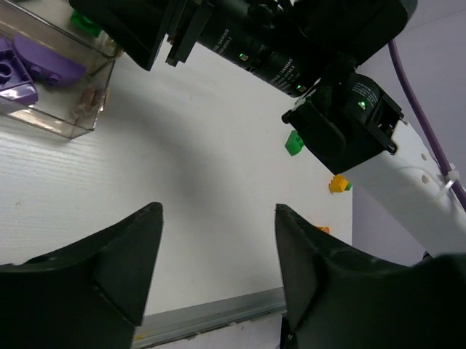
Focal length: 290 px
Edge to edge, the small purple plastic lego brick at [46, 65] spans 1.3 inches.
